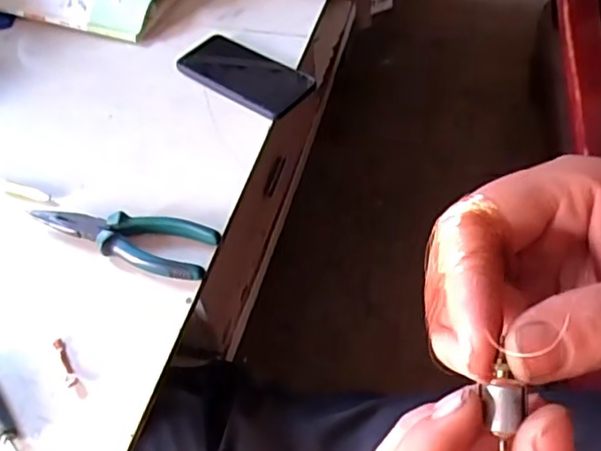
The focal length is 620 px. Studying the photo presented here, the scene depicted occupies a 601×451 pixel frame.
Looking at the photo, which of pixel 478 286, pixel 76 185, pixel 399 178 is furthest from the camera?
pixel 399 178

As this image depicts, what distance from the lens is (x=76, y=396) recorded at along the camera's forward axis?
1.563ft

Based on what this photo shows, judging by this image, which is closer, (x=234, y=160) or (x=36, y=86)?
(x=234, y=160)

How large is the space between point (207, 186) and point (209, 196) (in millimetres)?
15

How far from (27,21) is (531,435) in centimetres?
79.3

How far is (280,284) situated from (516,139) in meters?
0.546

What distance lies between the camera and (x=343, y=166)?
112.1 centimetres

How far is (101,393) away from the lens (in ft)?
1.571

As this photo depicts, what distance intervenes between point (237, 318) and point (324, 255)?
0.214 metres

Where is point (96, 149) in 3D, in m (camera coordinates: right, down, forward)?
(-0.209, -0.078, 0.638)

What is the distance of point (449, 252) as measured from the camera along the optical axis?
0.593 ft

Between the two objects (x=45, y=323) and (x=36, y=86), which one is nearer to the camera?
(x=45, y=323)

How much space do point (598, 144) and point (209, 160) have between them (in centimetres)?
68.3

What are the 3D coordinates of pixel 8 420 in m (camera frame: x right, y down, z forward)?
(-0.217, 0.145, 0.460)

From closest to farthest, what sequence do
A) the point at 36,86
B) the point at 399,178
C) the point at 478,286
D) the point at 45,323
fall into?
the point at 478,286 → the point at 45,323 → the point at 36,86 → the point at 399,178

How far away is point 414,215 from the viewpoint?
3.603 ft

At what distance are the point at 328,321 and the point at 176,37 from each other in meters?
0.496

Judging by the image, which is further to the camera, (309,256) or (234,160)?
(309,256)

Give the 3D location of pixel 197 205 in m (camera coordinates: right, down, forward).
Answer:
(-0.097, -0.019, 0.583)

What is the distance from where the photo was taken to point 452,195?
1.126 m

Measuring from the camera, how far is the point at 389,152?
115.2cm

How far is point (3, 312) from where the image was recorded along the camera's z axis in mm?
528

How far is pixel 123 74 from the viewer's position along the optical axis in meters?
0.707
